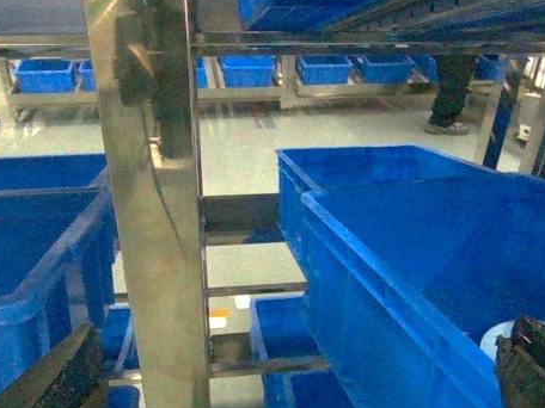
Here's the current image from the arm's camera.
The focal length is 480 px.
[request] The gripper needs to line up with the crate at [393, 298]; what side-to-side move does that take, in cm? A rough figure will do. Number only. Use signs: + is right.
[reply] +9
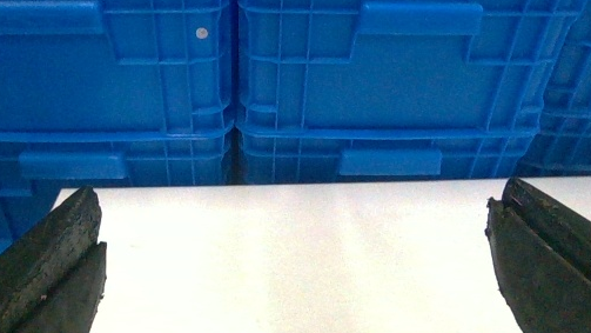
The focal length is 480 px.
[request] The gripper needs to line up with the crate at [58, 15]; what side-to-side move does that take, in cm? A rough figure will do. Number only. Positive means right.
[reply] -17
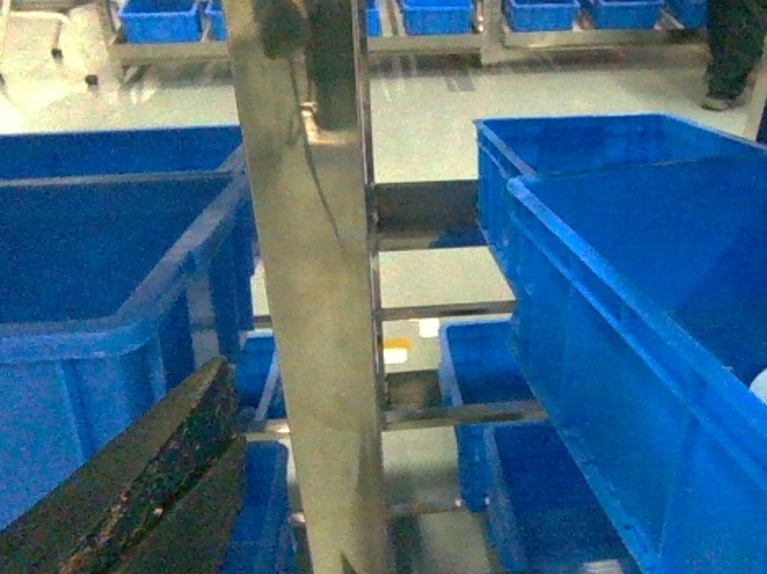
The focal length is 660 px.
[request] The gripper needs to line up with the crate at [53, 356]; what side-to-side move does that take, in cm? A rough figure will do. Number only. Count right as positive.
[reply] -21
